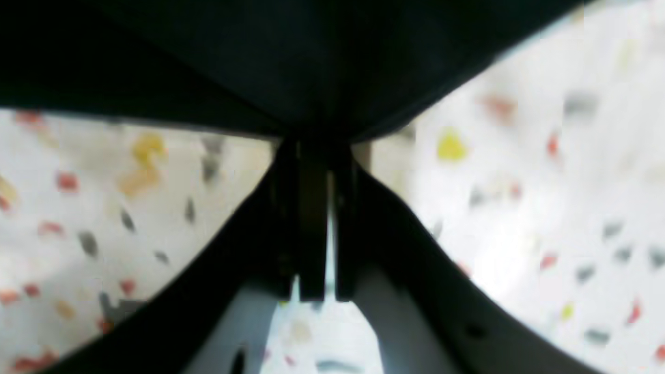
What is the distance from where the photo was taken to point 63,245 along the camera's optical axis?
0.467ft

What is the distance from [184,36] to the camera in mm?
119

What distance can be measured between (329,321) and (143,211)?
8.3cm

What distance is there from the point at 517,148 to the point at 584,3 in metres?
0.04

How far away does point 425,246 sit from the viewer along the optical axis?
0.08 metres

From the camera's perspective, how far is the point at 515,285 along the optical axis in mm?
139

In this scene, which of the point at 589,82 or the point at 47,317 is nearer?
the point at 589,82

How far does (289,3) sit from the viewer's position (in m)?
0.11

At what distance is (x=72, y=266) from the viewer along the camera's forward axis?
14.5cm

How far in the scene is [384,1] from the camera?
110mm

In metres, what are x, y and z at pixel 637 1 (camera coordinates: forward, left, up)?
(0.111, -0.088, 0.054)

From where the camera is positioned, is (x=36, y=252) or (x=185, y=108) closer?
(x=185, y=108)

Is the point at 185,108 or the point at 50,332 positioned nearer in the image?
the point at 185,108

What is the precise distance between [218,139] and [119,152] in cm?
4.0

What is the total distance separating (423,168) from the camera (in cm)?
12.8

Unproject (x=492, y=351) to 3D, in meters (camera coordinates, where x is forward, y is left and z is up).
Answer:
(0.053, -0.023, -0.023)

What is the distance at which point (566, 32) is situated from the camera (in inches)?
4.47

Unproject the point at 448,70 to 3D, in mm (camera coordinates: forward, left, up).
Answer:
(115, -35, 35)

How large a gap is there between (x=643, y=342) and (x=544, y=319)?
0.131 ft
